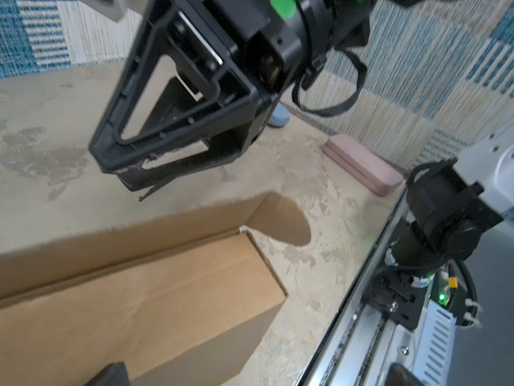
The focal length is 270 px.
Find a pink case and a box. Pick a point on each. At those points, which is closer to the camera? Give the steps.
Pink case: at (360, 162), depth ≈ 53.5 cm
Box: at (163, 295), depth ≈ 13.7 cm
Compare the depths: 13.7 < 53.5
Closer: box
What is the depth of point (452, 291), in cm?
39.4
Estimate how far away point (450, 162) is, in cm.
30.5
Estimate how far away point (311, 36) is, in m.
0.156
